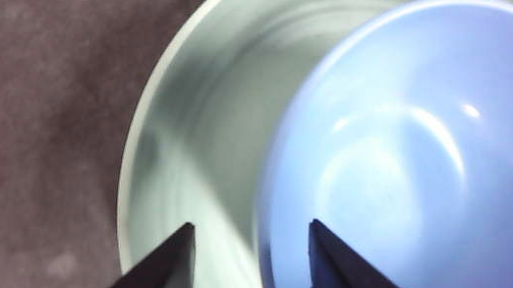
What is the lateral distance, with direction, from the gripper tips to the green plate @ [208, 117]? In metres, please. left by 0.018
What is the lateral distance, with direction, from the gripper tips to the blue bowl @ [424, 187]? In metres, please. right by 0.068
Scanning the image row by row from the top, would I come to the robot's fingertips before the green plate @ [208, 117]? no
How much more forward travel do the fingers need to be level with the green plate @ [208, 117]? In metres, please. 0.052
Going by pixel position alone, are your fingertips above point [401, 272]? yes
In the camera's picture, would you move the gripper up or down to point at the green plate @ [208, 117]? up
